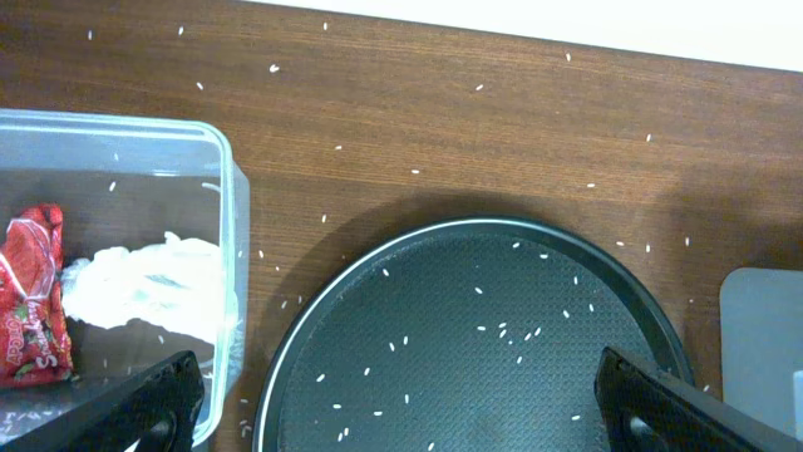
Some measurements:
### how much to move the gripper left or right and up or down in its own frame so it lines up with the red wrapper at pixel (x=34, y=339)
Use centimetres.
Left by 26.6 centimetres, then down by 12.9 centimetres.

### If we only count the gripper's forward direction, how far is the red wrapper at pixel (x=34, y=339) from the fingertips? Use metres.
0.155 metres.

